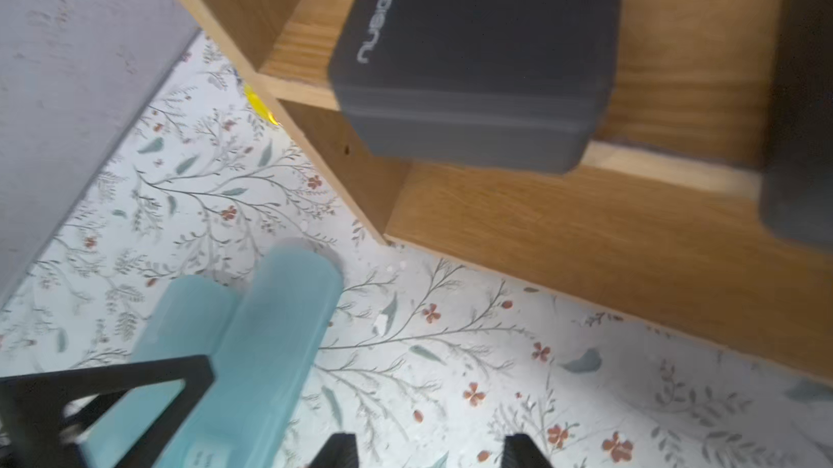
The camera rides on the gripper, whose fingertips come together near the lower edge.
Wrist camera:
Question: How far in front of the end effector tip, along its axis, is the translucent blue pencil case at (257, 335)? Use a full sentence.
Answer: Measured along the approach axis, the fingertips are short of the translucent blue pencil case at (257, 335) by 16.3 cm.

Question: Left or right: which way must the jaws travel to line up with the translucent blue pencil case at (257, 335)? Use a full sentence.
Answer: To line up with the translucent blue pencil case at (257, 335), the gripper must shift left.

